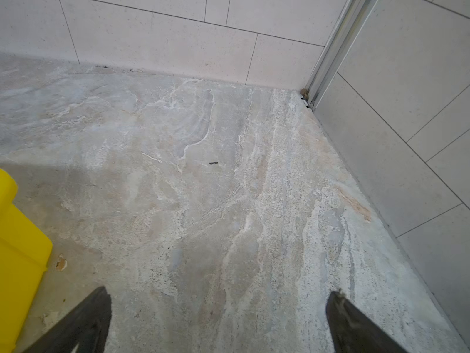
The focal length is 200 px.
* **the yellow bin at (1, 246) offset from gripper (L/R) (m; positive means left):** 0.120
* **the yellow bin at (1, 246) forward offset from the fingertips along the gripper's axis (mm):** 20
